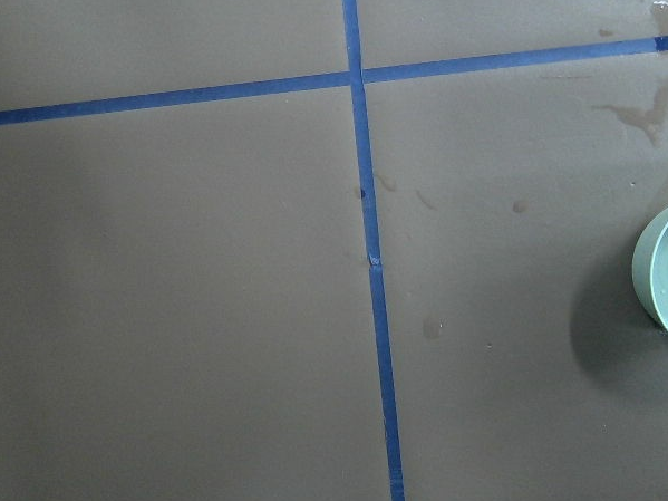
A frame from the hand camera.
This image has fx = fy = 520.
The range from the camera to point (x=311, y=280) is 0.381 m.
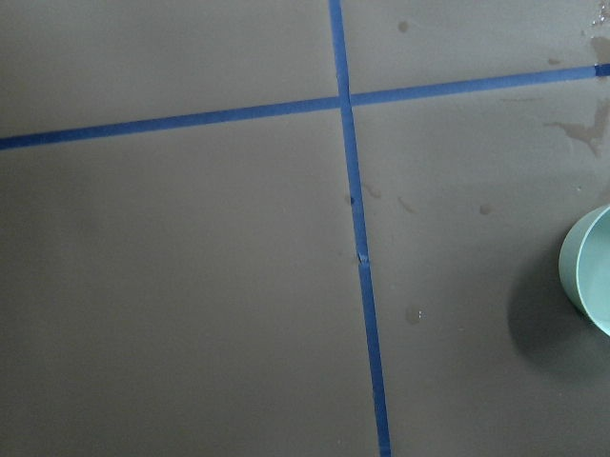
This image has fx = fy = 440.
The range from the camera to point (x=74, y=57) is 0.368 m.
